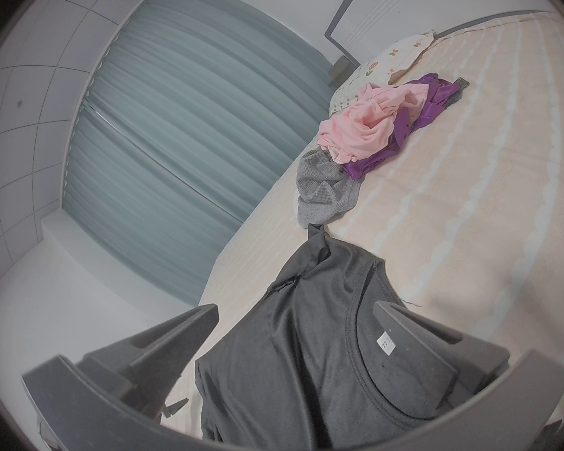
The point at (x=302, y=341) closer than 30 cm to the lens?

Yes

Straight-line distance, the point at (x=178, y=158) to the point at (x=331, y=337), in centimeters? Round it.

About 177 cm

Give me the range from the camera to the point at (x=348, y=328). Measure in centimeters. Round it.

About 16 cm

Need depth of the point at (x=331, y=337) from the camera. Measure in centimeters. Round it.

About 17 cm

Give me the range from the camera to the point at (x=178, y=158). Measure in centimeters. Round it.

About 140 cm

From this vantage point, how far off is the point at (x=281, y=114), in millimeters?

About 1297 mm

